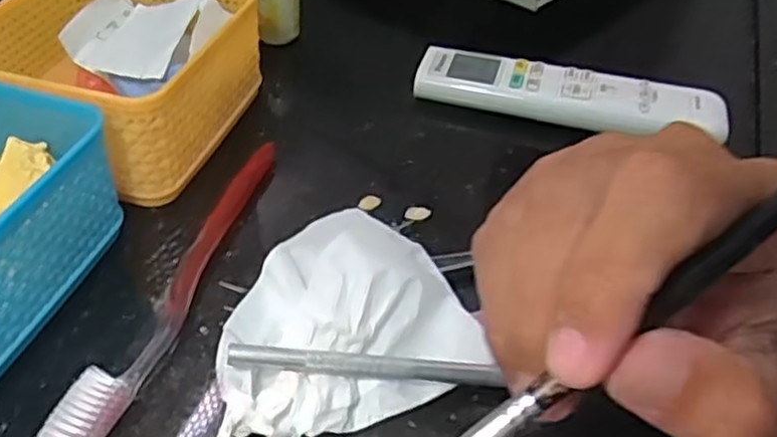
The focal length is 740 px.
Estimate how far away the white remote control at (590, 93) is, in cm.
45.7
